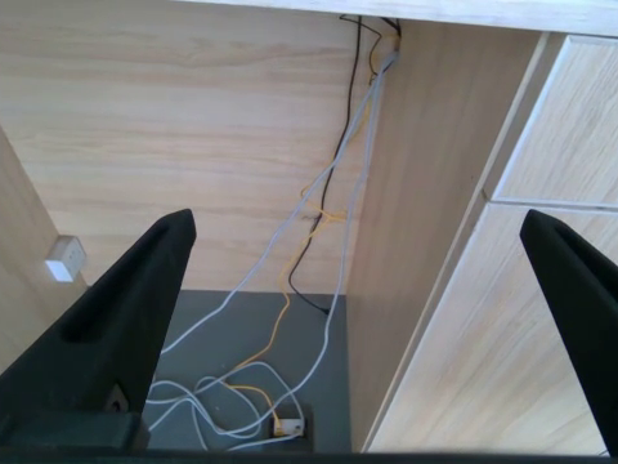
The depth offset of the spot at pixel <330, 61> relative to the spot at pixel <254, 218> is -26 cm.
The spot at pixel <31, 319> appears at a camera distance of 98 cm.
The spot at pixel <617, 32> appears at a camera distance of 23 cm.
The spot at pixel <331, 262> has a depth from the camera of 109 cm.
